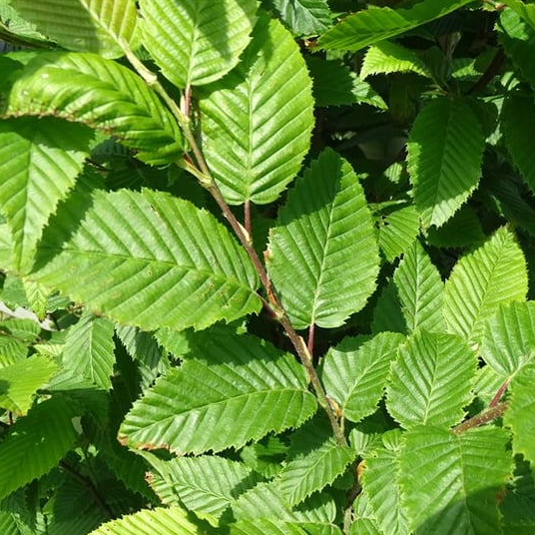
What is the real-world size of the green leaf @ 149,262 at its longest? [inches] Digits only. 3.3
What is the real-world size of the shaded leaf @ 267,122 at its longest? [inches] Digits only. 3.0
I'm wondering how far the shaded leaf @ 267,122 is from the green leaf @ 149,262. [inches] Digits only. 3.1
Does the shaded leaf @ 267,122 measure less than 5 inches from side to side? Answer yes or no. Yes
